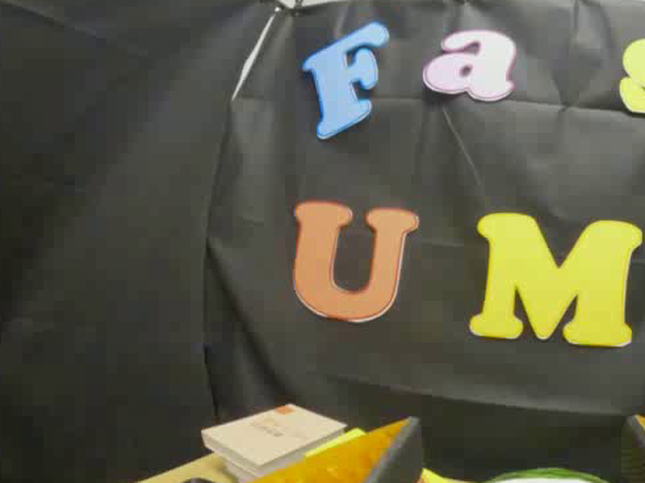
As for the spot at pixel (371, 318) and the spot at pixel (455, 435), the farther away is the spot at pixel (371, 318).
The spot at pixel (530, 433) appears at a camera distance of 28.9 inches.
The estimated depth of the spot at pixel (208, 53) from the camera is 44.4 inches.
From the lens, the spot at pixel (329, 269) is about 40.8 inches away.
